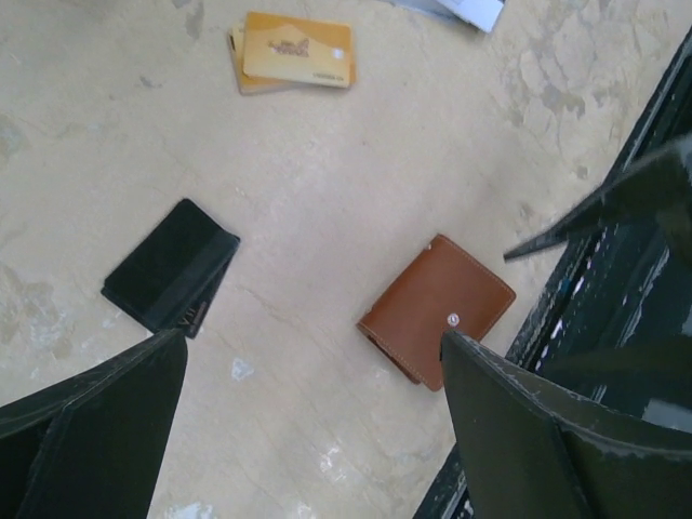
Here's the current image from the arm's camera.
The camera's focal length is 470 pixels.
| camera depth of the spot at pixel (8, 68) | 336 mm. |
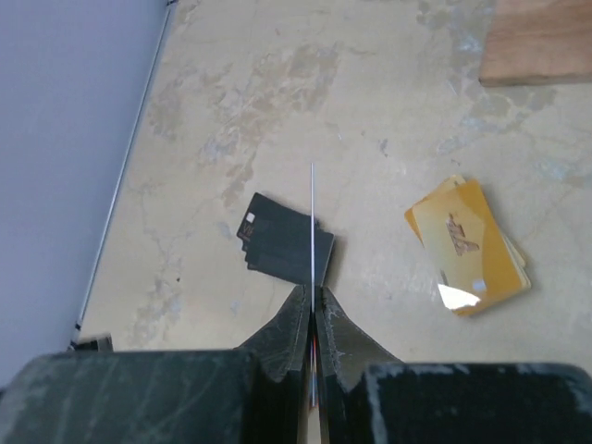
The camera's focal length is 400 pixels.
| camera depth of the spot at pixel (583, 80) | 266 mm. |
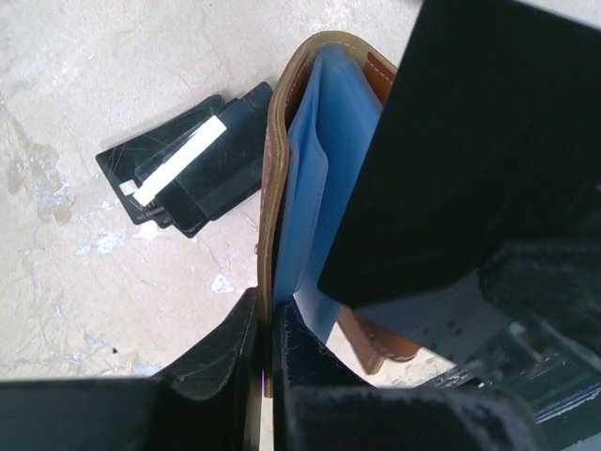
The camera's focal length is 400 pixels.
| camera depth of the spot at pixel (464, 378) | 353 mm. |
